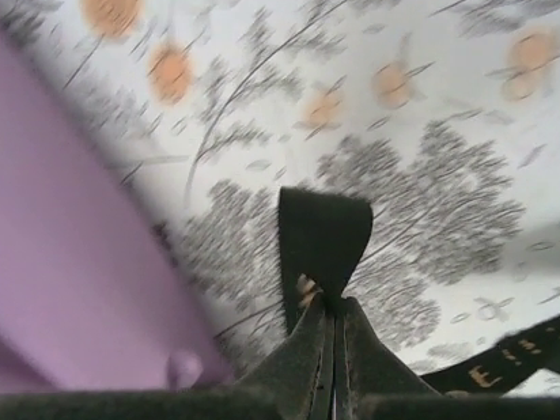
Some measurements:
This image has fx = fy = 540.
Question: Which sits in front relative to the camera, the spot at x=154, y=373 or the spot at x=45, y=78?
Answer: The spot at x=154, y=373.

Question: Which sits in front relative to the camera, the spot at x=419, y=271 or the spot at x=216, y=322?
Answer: The spot at x=419, y=271.

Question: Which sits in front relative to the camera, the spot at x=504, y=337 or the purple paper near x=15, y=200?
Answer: The spot at x=504, y=337.

